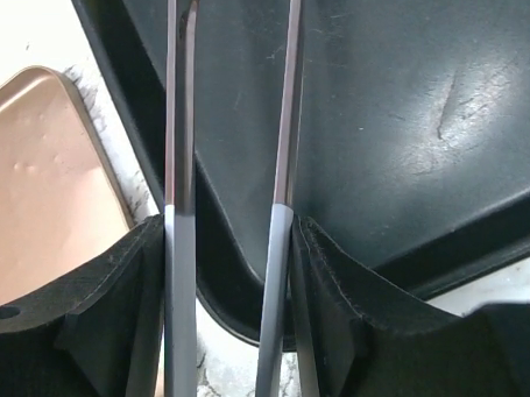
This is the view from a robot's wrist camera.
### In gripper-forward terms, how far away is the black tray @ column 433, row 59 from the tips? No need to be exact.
6 cm

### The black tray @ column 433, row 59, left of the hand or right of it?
right

